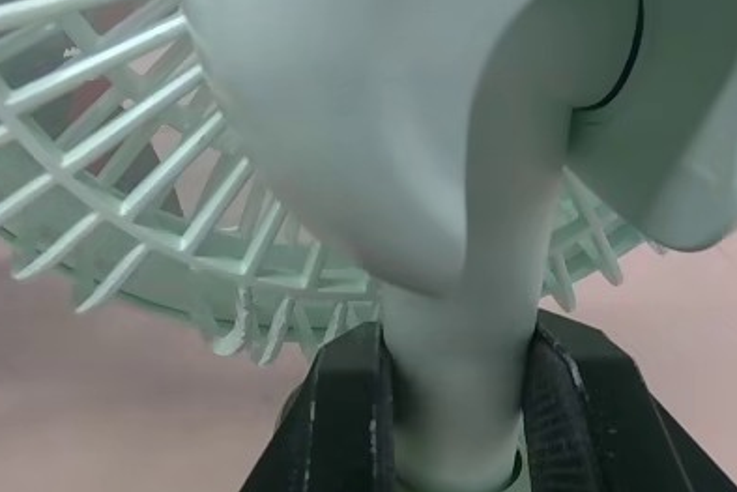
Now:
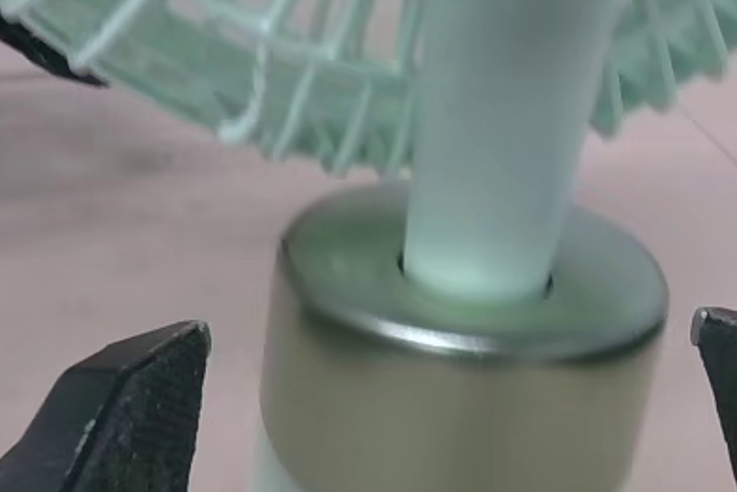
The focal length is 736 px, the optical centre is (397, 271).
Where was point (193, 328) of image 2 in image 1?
on the gripper
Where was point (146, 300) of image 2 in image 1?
out of view
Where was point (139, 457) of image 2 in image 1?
on the gripper
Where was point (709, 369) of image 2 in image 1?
on the gripper
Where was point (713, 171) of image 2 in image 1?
out of view
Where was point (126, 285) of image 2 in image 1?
out of view
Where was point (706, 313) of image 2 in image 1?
on the gripper
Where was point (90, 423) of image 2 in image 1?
on the gripper
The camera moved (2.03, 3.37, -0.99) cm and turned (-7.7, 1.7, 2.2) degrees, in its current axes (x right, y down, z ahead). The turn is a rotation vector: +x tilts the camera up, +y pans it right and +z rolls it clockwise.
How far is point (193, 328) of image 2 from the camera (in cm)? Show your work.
Same point in image 1: it moves with the camera, so can't triangulate
Depth ≈ 9.8 cm
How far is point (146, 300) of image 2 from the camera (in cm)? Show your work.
Same point in image 1: out of view, so can't triangulate
Depth ≈ 21.9 cm
